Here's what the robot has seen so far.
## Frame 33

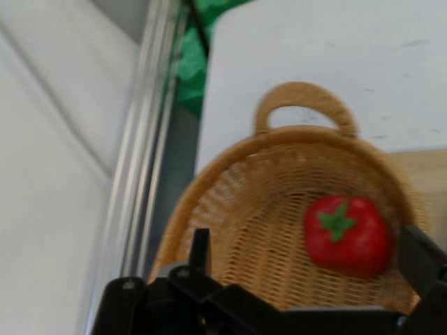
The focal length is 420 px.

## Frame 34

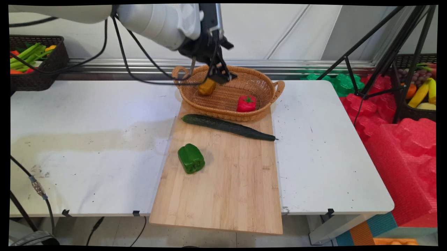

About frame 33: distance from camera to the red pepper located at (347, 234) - 37.4 cm
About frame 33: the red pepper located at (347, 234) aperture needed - 7.9 cm
